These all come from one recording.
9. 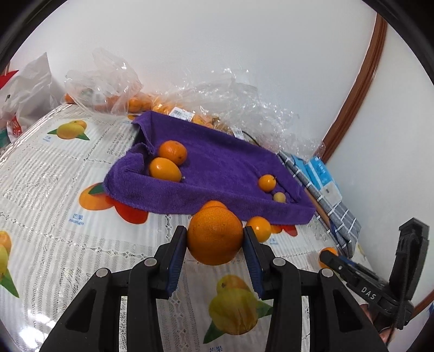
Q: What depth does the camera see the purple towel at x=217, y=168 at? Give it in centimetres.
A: 29.3 cm.
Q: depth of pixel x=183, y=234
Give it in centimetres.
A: 10.8 cm.
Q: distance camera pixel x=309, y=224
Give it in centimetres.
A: 30.5 cm.
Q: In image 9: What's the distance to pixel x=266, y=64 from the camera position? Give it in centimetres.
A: 40.9 cm.
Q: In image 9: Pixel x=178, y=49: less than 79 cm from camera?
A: Yes.
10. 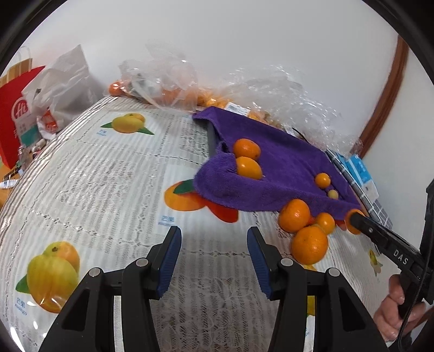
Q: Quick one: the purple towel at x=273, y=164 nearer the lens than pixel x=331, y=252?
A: No.
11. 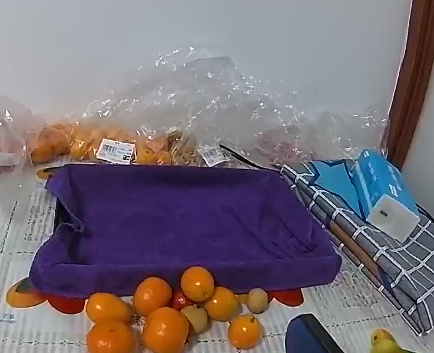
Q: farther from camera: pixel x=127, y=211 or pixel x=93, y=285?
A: Pixel x=127, y=211.
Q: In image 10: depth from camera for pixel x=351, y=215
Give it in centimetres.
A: 15.6 cm.
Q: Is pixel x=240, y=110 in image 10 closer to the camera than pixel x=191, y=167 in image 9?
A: No.
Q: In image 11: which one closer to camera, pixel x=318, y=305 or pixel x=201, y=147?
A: Pixel x=318, y=305.
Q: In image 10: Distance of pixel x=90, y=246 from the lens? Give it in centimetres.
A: 10.1 cm.
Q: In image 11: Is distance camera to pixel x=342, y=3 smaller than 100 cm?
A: Yes.
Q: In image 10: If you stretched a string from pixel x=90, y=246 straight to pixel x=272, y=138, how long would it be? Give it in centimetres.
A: 37.6 cm.
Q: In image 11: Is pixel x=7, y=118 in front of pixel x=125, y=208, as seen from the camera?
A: Yes.
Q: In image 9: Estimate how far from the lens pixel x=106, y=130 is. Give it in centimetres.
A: 23.9 cm.
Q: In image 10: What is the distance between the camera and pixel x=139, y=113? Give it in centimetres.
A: 26.6 cm.
